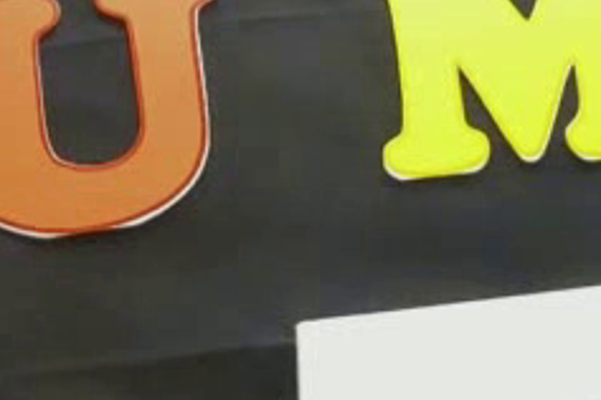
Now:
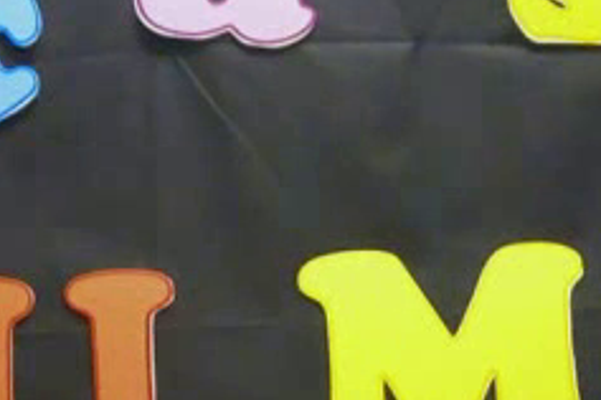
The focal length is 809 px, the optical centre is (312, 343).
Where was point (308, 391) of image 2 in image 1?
[375, 79]
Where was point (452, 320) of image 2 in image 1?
[524, 5]
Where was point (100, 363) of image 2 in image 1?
[141, 67]
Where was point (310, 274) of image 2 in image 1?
out of view
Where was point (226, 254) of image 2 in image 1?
out of view
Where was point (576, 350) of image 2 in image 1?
out of view
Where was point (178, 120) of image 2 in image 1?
out of view
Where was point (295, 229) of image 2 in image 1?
out of view
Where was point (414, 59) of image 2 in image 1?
out of view
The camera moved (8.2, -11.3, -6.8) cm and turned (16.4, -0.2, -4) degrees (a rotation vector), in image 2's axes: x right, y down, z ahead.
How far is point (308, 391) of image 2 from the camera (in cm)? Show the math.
Match in image 1: (375, 79)
Lens distortion: too large to triangulate
Estimated depth ≈ 87.0 cm
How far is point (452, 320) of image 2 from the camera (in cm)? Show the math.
Match in image 1: (524, 5)
Lens distortion: too large to triangulate
Estimated depth ≈ 89.2 cm
